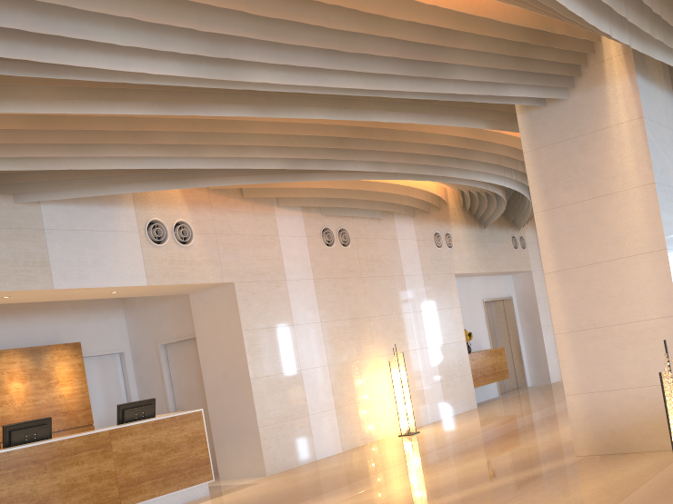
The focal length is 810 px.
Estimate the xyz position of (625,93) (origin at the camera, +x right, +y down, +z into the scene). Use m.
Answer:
(2.71, -1.49, 7.55)

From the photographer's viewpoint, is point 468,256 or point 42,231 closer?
point 42,231

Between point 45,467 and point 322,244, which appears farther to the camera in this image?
point 322,244

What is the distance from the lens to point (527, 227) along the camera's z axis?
1829 centimetres

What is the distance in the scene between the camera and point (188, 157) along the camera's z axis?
27.4 feet

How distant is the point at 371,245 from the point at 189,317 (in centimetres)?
335

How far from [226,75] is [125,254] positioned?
13.4ft

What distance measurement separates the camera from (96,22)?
5350mm

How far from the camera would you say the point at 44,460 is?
27.0ft

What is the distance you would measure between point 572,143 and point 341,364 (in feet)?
18.3

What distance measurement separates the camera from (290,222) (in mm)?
11943

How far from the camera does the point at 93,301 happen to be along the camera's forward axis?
12181 millimetres

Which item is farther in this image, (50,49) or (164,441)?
(164,441)

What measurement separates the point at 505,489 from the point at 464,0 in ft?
13.4

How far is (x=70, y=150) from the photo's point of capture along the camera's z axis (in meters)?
7.65

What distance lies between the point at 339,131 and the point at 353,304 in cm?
429

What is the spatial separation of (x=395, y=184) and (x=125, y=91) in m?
7.14

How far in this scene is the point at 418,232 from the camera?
576 inches

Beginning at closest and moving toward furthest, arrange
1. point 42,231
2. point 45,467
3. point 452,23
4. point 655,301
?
point 452,23, point 655,301, point 45,467, point 42,231

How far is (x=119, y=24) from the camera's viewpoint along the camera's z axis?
5455 millimetres

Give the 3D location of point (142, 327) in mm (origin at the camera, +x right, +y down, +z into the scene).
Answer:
(-2889, 1140, 12294)

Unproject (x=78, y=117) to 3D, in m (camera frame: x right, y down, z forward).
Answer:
(-2.25, -1.16, 7.47)

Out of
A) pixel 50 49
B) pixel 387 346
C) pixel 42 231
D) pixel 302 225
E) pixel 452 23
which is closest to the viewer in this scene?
pixel 50 49
